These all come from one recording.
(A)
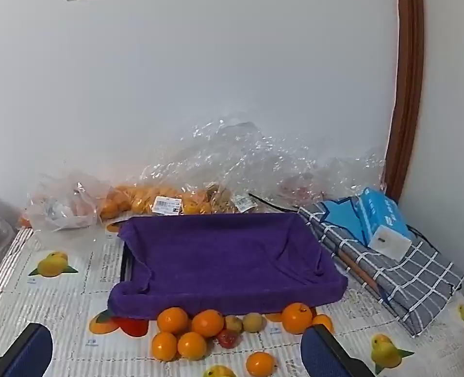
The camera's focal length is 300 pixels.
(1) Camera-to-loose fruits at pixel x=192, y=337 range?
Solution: 312 mm.
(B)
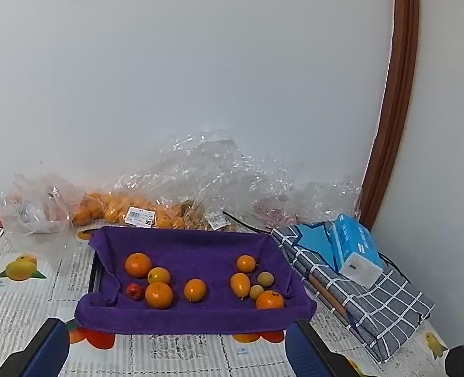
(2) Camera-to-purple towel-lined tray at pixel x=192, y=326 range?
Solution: I'd say 362 mm.
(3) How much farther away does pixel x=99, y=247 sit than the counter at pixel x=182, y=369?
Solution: It's 133 mm farther away.
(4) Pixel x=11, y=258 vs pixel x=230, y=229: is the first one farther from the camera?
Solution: no
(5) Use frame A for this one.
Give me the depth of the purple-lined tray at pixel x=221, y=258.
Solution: Somewhere near 493 mm.
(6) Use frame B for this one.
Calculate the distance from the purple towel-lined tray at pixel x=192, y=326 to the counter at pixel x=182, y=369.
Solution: I'd say 64 mm.
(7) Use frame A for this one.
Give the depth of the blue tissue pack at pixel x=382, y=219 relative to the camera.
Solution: Around 516 mm.
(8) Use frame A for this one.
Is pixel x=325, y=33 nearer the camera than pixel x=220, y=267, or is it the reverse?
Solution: I'd say pixel x=220, y=267.
